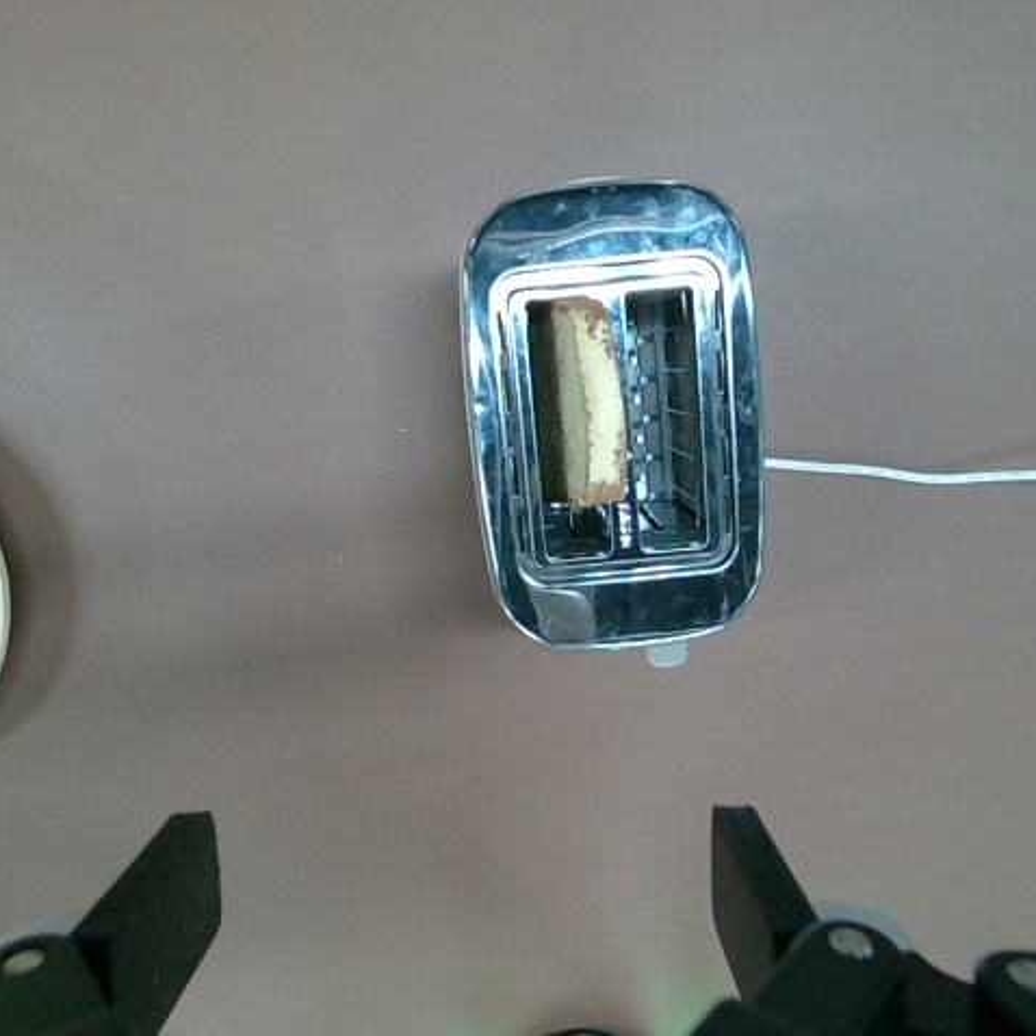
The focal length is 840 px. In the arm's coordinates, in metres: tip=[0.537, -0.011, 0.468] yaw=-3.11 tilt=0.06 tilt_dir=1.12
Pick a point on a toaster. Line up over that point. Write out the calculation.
Toaster: pixel (612, 406)
Where the gripper would land: (510, 538)
Error right in the picture ≈ 0.051 m
Error up in the picture ≈ 0.072 m
Picture right, in the arm's axes = (cos(yaw), sin(yaw)) = (cos(-3.11), sin(-3.11)) = (-1.000, -0.032)
Picture up, in the arm's axes = (-sin(yaw), cos(yaw)) = (0.032, -1.000)
Move = error right × picture right + error up × picture up = 0.051 × (-1.000, -0.032) + 0.072 × (0.032, -1.000) = (-0.049, -0.074) m
New position = tip + move = (0.537, -0.011) + (-0.049, -0.074) = (0.488, -0.085) m
Length of the move = √((-0.049)² + (-0.074)²) = 0.089 m
Lined up before the move (within 0.02 m)? 0.089 ≥ 0.02, so no
